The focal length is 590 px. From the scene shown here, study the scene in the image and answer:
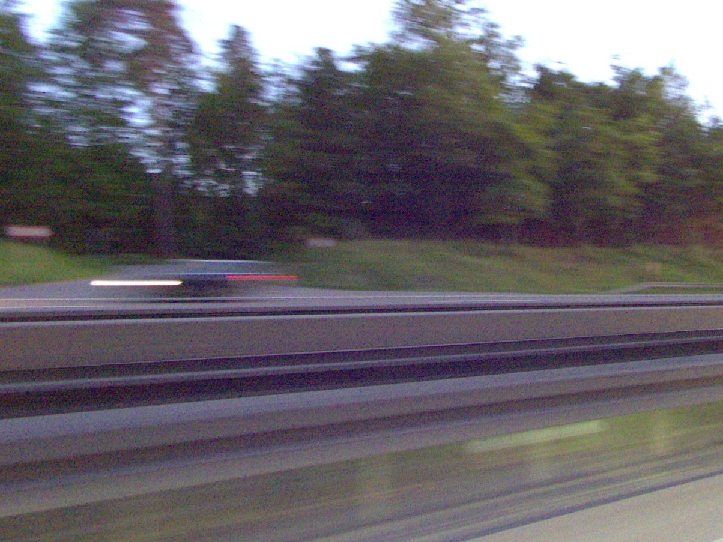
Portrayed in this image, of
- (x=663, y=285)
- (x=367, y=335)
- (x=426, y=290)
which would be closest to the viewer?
(x=367, y=335)

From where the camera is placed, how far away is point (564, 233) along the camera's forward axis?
183 feet

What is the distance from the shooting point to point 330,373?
4.87 m

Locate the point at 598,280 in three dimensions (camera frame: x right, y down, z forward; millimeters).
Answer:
(16121, 617, 38627)

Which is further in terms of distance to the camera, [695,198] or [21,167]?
[21,167]

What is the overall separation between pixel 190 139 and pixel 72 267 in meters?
41.1

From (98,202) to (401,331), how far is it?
62528 mm

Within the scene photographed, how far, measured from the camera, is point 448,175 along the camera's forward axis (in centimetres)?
4652

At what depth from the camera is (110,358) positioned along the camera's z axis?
282cm

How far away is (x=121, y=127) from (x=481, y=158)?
42819mm

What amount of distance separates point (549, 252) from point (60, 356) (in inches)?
1689

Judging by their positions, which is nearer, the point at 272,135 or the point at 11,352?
the point at 11,352

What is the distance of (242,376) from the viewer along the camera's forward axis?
14.9ft

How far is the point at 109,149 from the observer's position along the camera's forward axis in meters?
61.9

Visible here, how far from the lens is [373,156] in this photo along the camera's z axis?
39410 millimetres

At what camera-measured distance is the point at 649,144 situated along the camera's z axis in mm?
54392

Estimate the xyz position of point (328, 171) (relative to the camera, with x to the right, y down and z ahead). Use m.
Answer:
(-2.12, -6.31, 39.45)

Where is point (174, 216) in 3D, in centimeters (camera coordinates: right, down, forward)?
(-2170, -618, 7244)

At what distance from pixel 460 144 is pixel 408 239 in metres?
8.45

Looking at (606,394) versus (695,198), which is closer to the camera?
(606,394)

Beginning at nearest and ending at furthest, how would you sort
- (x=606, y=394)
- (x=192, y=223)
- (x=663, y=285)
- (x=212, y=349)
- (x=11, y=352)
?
(x=11, y=352) → (x=212, y=349) → (x=606, y=394) → (x=663, y=285) → (x=192, y=223)

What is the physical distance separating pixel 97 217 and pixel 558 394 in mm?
63432

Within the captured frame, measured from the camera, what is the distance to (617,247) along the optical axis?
2111 inches
